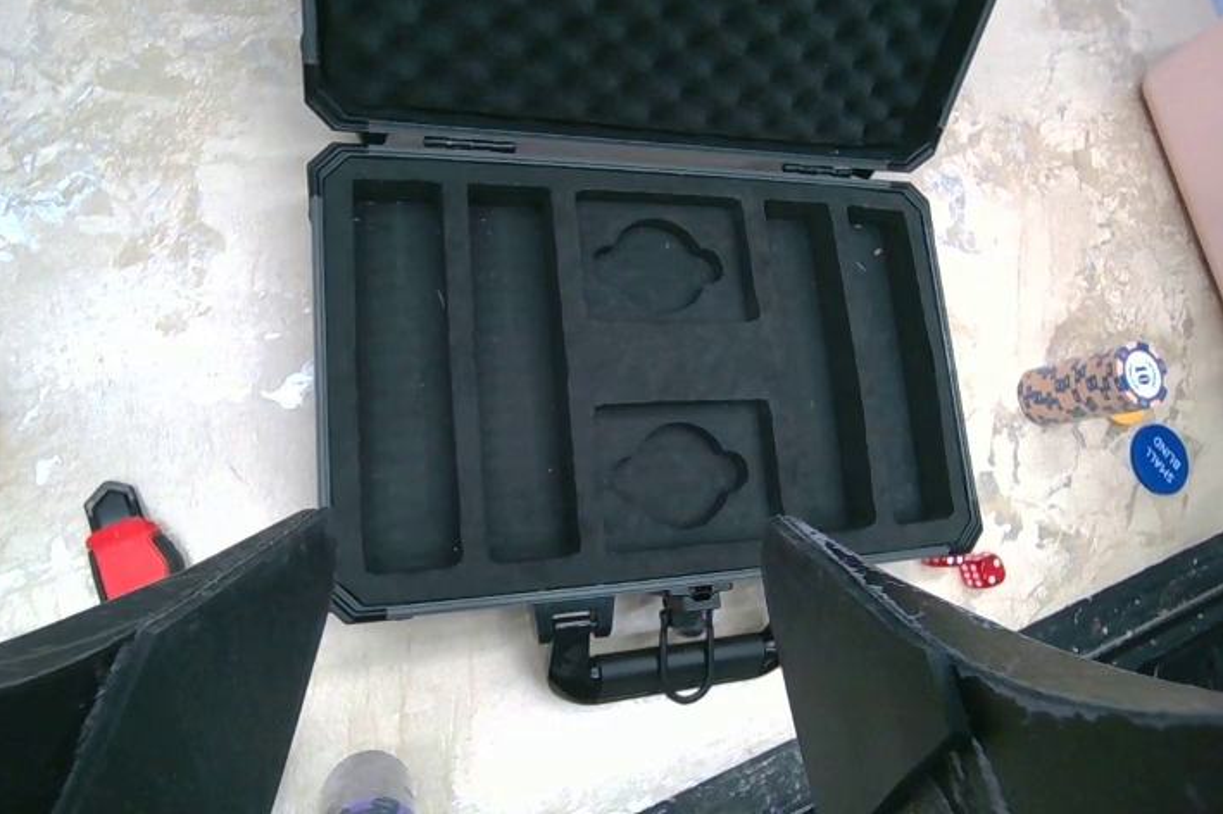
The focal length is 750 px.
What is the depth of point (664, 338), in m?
0.358
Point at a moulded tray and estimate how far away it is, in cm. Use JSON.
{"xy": [633, 352], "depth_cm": 35.3}
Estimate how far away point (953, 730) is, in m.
0.073
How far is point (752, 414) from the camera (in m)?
0.375
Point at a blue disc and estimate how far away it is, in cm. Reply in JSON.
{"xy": [1158, 450], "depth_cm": 50.9}
